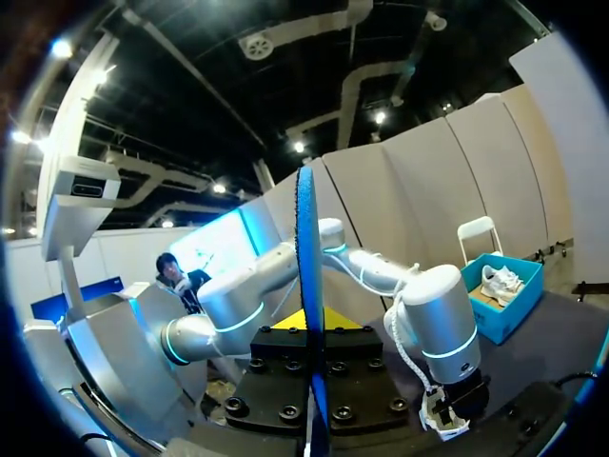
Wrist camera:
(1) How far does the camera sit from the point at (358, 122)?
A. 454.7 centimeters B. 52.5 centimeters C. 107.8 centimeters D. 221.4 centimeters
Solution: A
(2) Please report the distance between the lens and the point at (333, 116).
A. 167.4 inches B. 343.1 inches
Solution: A
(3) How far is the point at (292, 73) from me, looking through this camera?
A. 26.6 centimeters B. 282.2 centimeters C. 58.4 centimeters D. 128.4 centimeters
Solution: B
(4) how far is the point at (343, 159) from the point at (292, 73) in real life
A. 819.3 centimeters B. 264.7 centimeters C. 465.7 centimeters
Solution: B
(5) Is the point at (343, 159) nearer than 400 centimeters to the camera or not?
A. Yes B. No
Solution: A
